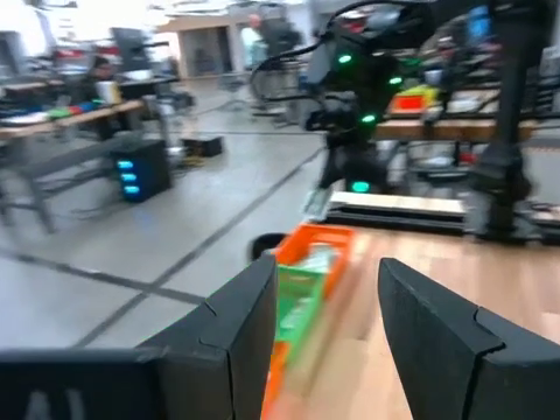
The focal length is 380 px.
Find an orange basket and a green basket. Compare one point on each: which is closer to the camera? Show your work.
Orange basket: pixel (310, 233), depth ≈ 72.5 cm
Green basket: pixel (300, 281), depth ≈ 58.6 cm
Compare the depths: 58.6 < 72.5
Answer: green basket
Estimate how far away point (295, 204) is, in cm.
311.1
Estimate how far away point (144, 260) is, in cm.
250.2
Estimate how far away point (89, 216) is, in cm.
328.9
